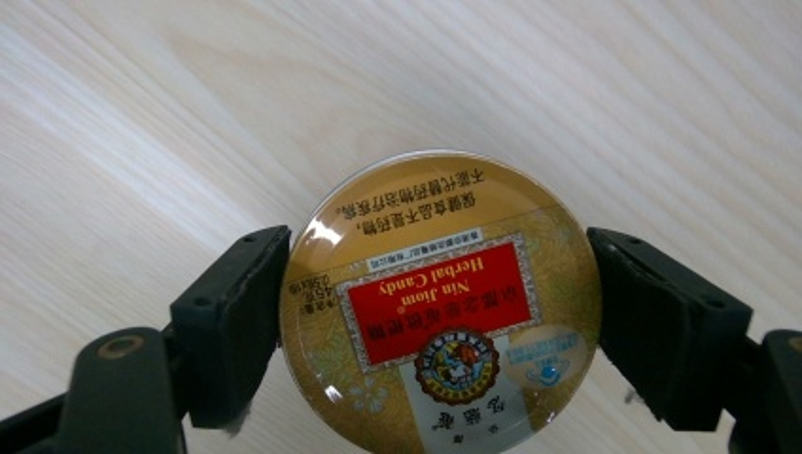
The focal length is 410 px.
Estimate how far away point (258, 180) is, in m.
0.149
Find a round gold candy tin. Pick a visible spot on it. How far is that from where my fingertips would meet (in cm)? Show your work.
Where the fingertips would meet: pixel (432, 250), depth ≈ 11.2 cm
Round gold candy tin: pixel (441, 290), depth ≈ 7.6 cm
Forward = object depth - fingertip depth = 7.6 - 11.2 = -3.6 cm
Right of the fingertips ≈ -0.1 cm
Down from the fingertips ≈ 0.5 cm
Total distance = √(forward² + right² + down²) = √((-3.6)² + (-0.1)² + 0.5²) = 3.6 cm
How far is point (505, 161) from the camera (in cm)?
15.7
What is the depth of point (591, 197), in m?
0.161
